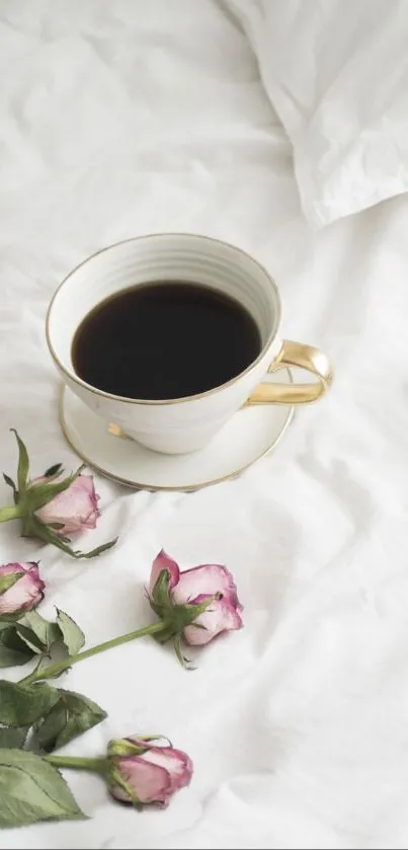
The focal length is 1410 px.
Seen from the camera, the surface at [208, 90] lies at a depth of 780 mm.
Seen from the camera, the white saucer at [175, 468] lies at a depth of 674 mm.
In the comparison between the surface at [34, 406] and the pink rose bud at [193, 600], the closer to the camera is the pink rose bud at [193, 600].
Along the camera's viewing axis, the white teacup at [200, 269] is 688 mm out.
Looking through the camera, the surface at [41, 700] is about 570 mm away.
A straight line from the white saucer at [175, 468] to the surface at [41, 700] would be 148 mm long.
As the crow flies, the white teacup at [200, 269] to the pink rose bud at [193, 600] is 176 mm.
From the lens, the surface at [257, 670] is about 605 mm away.
